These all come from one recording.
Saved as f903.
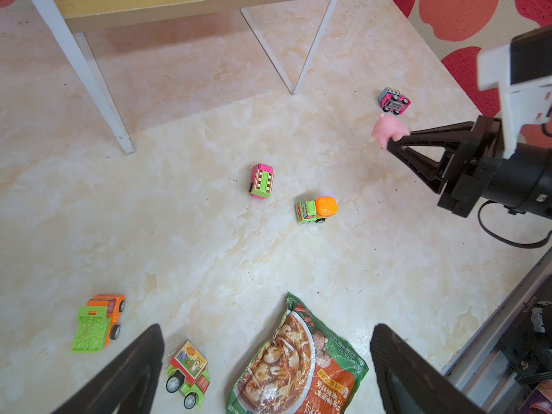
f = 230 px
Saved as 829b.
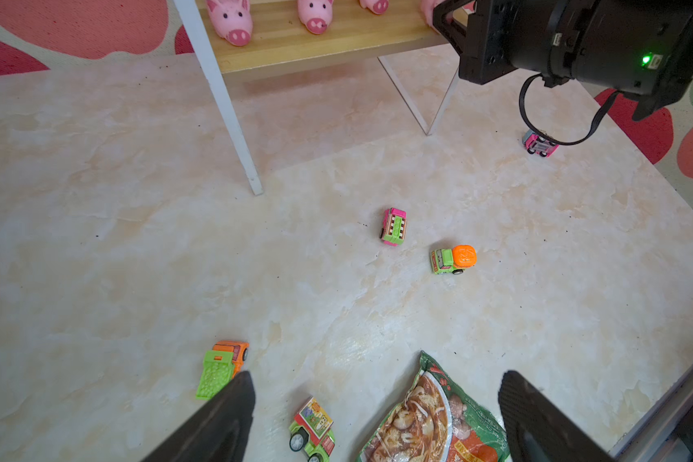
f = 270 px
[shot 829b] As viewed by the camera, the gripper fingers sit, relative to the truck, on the left.
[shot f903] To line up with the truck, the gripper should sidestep left.
